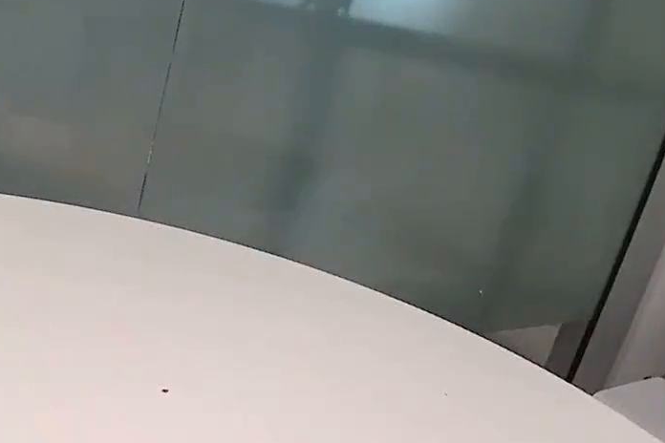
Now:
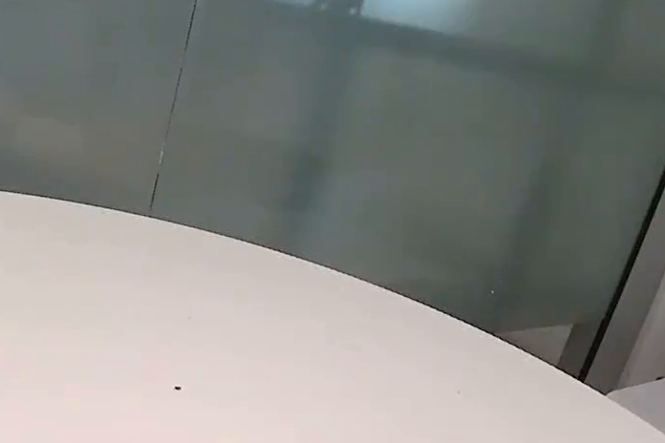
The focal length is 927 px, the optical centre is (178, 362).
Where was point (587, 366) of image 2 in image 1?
[574, 366]
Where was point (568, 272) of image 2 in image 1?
[555, 273]
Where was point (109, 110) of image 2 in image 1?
[98, 110]
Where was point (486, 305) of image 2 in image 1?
[474, 306]
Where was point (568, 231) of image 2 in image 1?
[557, 231]
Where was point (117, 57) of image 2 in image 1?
[106, 58]
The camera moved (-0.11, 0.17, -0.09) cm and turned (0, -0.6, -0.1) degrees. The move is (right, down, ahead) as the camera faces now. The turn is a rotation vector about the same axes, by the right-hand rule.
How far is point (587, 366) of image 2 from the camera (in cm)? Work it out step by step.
Match in image 1: (574, 366)
Lens distortion: small
With the camera's turn undone = (574, 366) rotated by (0, 0.6, 0.1) degrees = (586, 367)
Disparity in x = 586 − 587 = -1 px, too small to triangulate
Depth by eye ≈ 216.9 cm
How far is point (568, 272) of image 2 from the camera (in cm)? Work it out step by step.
Match in image 1: (555, 273)
Lens distortion: small
With the camera's turn undone = (555, 273) rotated by (0, 0.6, 0.1) degrees = (567, 273)
Disparity in x = 567 − 568 = -1 px, too small to triangulate
Depth by eye ≈ 190.3 cm
